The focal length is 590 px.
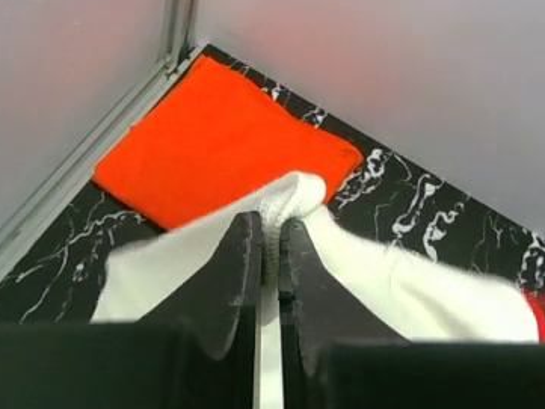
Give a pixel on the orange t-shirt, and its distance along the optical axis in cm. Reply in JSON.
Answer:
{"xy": [219, 144], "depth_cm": 68.2}

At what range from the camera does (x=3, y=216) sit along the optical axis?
0.604 metres

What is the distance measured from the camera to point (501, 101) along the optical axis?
2.025ft

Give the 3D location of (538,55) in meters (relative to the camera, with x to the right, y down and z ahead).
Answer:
(0.256, -0.144, 0.551)

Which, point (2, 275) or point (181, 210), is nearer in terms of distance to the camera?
point (2, 275)

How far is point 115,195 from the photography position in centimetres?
64.1

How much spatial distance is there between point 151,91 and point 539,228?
52.2cm

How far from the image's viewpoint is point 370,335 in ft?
0.266

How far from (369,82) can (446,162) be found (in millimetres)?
144

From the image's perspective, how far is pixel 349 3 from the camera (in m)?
0.613

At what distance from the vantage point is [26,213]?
619 millimetres

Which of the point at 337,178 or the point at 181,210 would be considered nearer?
the point at 181,210

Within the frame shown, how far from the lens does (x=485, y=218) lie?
0.751m

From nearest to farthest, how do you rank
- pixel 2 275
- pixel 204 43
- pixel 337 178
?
pixel 2 275
pixel 337 178
pixel 204 43

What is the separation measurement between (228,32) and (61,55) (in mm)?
260

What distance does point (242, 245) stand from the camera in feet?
0.408

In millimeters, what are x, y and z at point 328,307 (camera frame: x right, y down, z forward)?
(9, 16, 92)

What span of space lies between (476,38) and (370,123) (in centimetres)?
20.2
